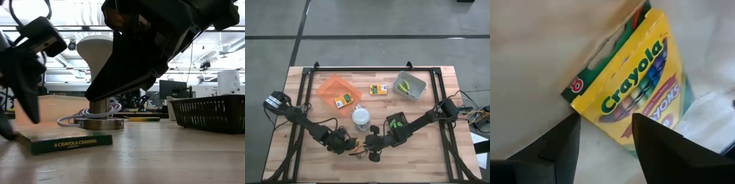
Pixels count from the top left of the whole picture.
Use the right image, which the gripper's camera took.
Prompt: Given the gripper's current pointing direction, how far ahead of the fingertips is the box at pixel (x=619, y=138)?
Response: roughly 0.6 centimeters

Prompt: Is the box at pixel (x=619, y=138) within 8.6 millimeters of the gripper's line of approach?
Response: no

